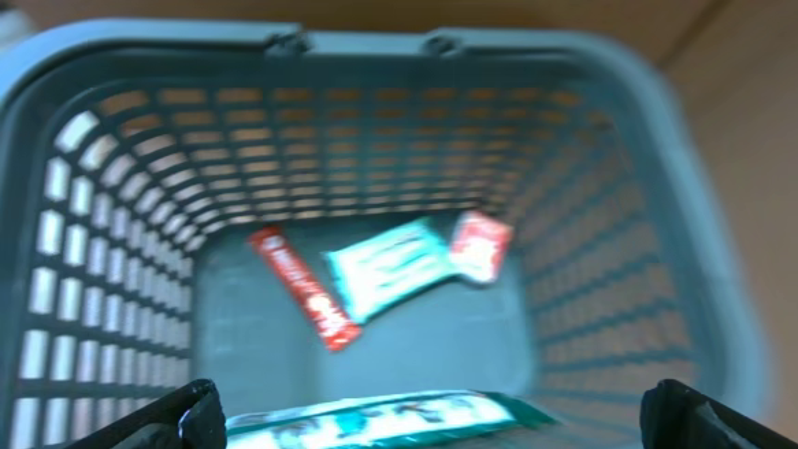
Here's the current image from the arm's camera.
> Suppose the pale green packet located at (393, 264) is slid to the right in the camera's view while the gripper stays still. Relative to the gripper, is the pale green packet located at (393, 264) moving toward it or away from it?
toward it
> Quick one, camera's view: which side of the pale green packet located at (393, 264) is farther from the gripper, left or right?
left
